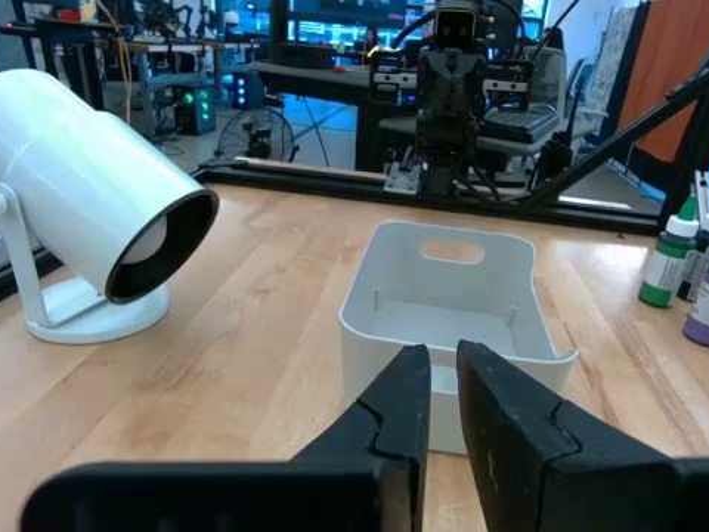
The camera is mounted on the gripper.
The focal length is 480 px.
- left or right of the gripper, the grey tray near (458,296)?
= right
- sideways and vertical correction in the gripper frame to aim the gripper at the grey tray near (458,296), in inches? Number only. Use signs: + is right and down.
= [1.9, 4.8]
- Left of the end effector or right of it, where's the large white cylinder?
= left
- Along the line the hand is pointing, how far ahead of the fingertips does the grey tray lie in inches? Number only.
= 12.7
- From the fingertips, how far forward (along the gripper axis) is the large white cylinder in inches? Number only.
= 8.4
